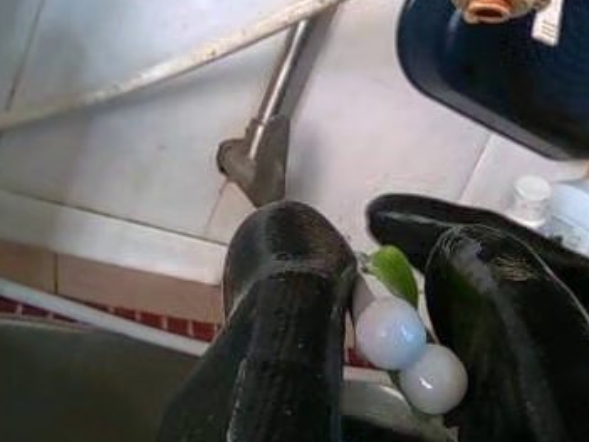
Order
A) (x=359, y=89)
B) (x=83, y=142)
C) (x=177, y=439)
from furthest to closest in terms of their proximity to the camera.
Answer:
(x=359, y=89)
(x=83, y=142)
(x=177, y=439)

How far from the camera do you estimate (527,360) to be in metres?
0.065

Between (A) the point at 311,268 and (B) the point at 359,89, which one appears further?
(B) the point at 359,89

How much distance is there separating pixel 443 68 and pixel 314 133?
0.116 m

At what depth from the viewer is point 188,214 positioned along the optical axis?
53.5 centimetres

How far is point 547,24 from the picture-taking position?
33.7 centimetres

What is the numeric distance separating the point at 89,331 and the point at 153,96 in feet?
0.554

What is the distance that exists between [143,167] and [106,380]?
154mm

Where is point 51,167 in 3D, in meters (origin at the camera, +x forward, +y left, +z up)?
(0.485, 0.170, 0.039)

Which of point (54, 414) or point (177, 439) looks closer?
point (177, 439)

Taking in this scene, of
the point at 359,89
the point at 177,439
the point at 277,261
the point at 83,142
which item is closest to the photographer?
the point at 177,439

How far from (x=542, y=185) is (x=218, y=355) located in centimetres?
51.4

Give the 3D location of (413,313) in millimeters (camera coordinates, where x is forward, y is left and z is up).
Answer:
(79, -14, -11)

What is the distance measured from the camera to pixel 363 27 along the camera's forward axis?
1.706 ft

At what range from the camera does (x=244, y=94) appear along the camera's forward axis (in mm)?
508

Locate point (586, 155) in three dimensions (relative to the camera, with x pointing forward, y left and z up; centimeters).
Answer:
(62.0, -27.9, 6.3)

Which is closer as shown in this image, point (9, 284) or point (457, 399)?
point (457, 399)

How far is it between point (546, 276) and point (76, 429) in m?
0.452

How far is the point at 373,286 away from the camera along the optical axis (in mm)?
86

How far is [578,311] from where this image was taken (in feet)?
0.236

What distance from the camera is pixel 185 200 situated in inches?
20.86

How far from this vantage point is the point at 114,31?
1.514 ft

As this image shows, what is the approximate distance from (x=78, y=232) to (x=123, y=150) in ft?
0.233
